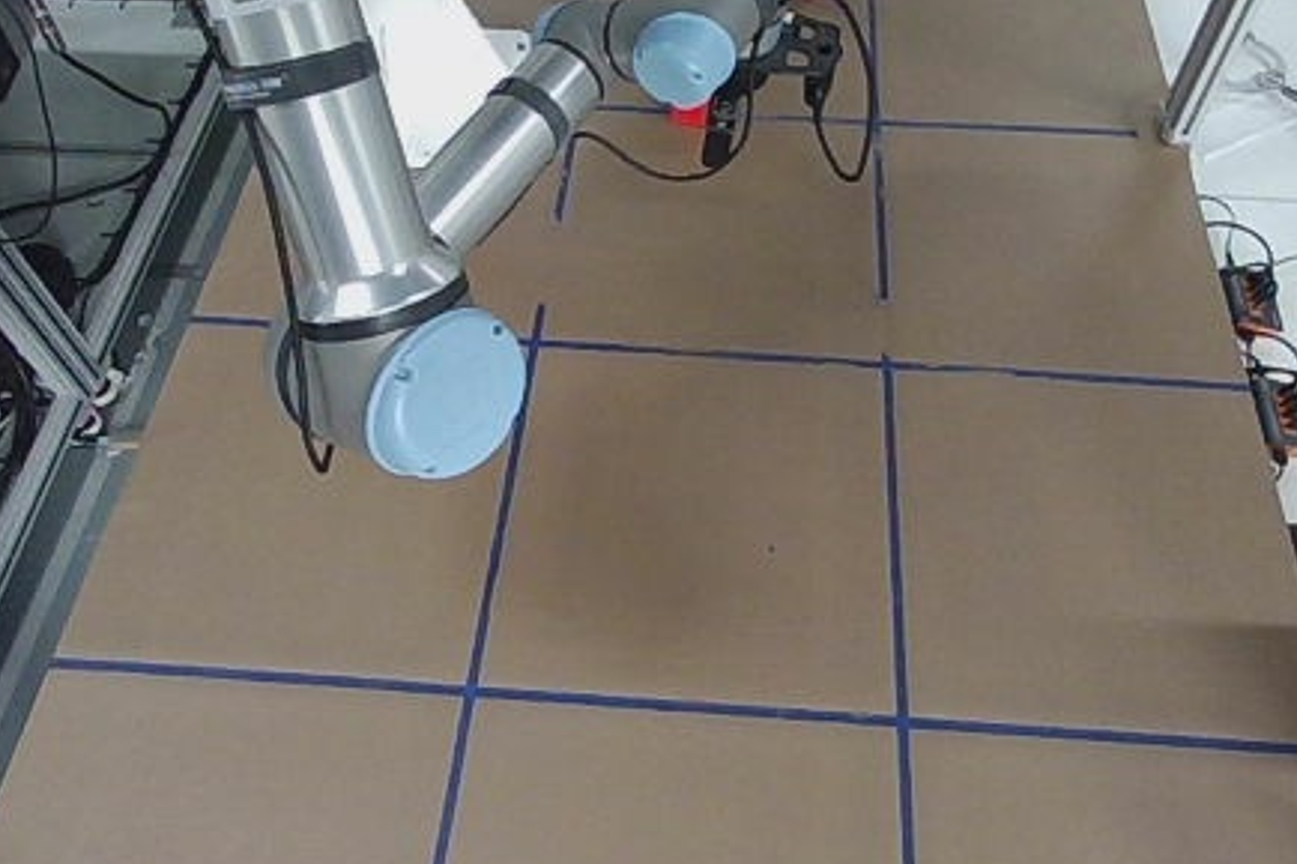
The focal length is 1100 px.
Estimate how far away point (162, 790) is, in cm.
97.5
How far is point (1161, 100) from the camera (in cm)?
146.4
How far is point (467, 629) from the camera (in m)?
1.057
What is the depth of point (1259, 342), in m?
1.374
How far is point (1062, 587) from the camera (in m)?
1.086
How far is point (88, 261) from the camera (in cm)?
227.7
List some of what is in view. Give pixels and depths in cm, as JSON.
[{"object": "orange black power strip", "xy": [1283, 399], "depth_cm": 129.3}]
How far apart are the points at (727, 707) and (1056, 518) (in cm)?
39.4
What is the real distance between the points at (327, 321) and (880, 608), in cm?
61.4
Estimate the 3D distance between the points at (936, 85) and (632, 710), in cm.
95.3
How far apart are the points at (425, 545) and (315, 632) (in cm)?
13.1
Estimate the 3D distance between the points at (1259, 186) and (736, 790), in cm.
115.0
